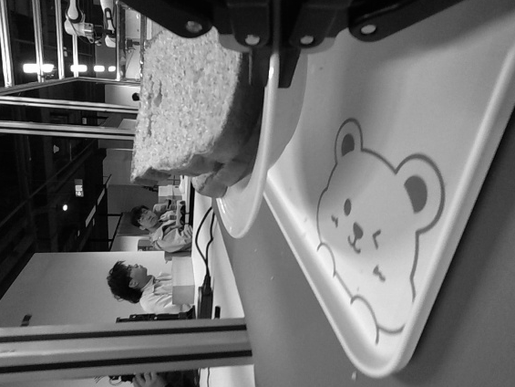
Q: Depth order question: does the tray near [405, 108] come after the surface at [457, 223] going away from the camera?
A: Yes.
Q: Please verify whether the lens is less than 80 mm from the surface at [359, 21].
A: No.
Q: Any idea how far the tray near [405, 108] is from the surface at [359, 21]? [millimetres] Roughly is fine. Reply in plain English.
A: roughly 76 mm
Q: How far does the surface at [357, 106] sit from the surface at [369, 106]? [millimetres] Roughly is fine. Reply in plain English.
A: Looks like 13 mm.
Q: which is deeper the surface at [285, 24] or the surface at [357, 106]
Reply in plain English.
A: The surface at [357, 106] lies farther out.
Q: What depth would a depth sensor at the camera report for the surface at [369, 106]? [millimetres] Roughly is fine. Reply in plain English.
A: Somewhere near 200 mm.
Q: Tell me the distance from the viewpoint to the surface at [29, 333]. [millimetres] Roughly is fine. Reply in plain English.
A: About 357 mm.
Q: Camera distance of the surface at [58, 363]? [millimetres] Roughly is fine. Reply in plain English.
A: It's 349 mm away.
